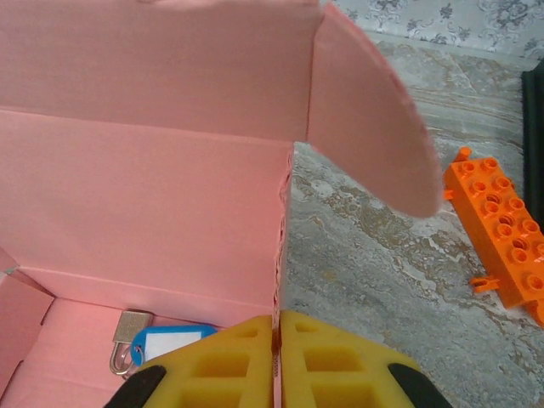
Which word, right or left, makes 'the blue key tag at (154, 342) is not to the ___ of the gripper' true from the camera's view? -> right
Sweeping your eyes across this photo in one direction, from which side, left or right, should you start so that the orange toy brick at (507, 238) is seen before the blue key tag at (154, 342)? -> right
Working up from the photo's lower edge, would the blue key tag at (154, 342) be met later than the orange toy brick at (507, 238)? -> no
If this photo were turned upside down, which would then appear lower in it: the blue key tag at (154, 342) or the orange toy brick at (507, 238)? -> the orange toy brick
